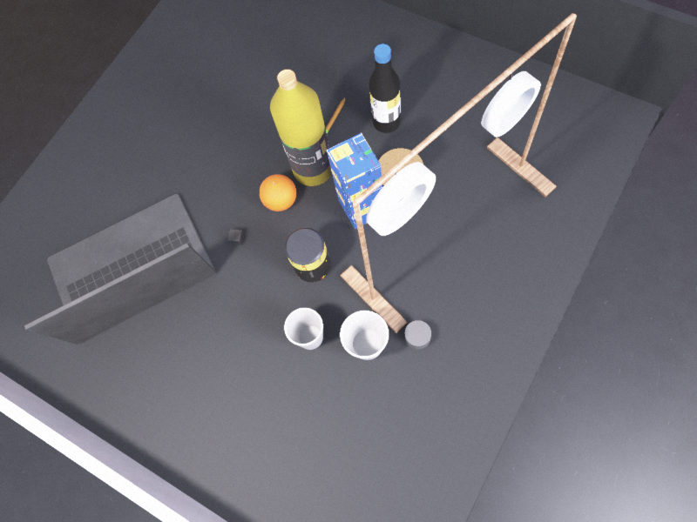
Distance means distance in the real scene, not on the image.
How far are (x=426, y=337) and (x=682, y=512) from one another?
1062 mm

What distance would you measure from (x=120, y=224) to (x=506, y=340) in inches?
32.16

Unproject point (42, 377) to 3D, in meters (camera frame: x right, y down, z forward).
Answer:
(-0.599, 0.228, 1.219)

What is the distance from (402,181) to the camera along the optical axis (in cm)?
82.3

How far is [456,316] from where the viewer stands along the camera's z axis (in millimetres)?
1186

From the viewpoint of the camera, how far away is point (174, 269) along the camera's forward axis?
3.707 feet

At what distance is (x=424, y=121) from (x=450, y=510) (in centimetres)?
77.8

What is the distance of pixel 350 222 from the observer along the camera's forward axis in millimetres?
1273

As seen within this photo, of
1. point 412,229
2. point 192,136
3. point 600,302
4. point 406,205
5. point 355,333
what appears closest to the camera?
point 406,205

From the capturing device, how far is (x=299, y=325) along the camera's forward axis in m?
1.181

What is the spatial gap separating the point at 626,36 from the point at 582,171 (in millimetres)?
264

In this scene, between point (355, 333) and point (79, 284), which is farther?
point (79, 284)

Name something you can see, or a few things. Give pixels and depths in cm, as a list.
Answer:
- laptop [118,259]: 127.8 cm
- bottle [301,130]: 110.8 cm

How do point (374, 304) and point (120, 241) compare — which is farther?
point (120, 241)

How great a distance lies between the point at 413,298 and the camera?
120.6cm

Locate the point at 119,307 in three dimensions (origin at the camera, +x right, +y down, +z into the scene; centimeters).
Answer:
(-42.7, 8.7, 116.4)

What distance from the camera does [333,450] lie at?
1122 millimetres

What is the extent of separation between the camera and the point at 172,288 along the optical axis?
1208 millimetres
